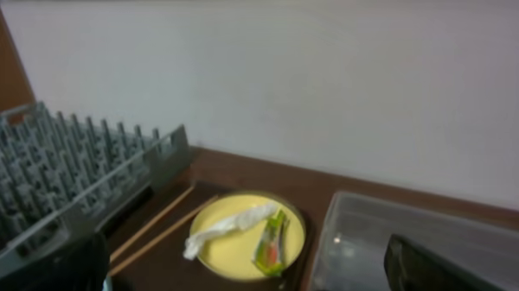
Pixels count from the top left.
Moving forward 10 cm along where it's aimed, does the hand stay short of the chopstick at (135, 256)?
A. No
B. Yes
B
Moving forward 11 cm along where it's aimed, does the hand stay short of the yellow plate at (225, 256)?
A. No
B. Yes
B
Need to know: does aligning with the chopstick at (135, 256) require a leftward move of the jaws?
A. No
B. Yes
B
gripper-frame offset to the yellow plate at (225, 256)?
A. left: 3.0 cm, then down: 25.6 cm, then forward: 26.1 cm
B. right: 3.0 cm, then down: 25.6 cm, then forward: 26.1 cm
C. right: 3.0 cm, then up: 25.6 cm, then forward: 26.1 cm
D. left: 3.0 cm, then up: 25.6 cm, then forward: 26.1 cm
A
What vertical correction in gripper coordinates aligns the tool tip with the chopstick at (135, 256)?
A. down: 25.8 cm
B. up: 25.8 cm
A
